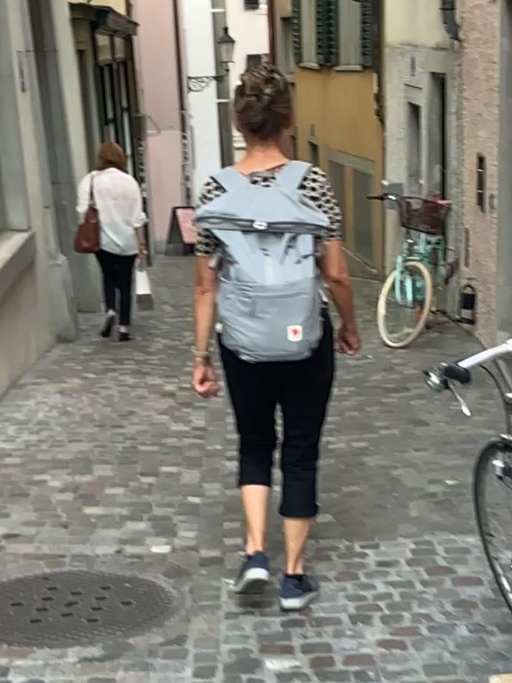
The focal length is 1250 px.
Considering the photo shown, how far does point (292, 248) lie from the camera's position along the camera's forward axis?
3569mm

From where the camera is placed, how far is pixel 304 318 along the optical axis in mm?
3602

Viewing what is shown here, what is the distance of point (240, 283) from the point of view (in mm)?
3531

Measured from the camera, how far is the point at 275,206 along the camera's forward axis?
3.54 m

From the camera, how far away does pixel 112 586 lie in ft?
13.0

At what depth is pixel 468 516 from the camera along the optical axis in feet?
14.9

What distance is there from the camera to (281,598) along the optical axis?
12.5 feet
